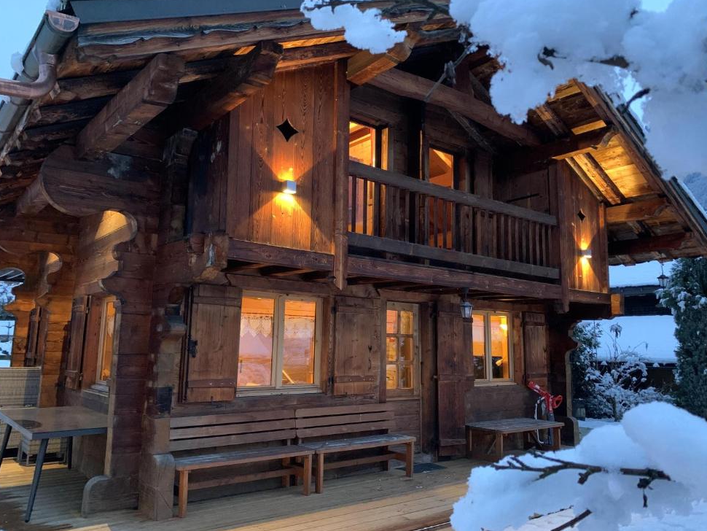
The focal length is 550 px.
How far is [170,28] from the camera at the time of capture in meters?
3.99

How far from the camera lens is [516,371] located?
936 cm

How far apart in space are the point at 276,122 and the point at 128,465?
3.79 meters

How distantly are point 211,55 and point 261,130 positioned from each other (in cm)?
107

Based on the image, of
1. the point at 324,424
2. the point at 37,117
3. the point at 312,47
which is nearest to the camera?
the point at 37,117

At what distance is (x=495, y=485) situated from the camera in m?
1.10

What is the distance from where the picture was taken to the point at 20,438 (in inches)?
294

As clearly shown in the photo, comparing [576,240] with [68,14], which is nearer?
[68,14]

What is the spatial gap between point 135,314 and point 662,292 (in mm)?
10795

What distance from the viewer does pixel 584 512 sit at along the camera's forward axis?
1040 mm

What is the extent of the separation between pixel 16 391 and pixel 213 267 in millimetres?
5174

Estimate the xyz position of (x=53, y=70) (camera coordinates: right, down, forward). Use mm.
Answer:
(-2019, -1312, 3721)

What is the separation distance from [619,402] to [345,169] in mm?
10588

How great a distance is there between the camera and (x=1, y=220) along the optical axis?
772cm

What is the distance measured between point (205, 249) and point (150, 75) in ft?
5.30

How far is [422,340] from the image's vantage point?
816 cm

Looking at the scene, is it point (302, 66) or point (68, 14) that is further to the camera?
point (302, 66)

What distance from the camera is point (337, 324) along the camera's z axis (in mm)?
6915

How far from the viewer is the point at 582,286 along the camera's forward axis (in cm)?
892

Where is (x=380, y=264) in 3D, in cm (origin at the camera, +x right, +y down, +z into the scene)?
(30, -1, 623)

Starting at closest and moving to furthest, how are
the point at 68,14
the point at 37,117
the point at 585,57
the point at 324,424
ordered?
1. the point at 585,57
2. the point at 68,14
3. the point at 37,117
4. the point at 324,424

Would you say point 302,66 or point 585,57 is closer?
point 585,57

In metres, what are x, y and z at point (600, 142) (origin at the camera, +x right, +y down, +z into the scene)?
(3.52, -1.75, 7.93)
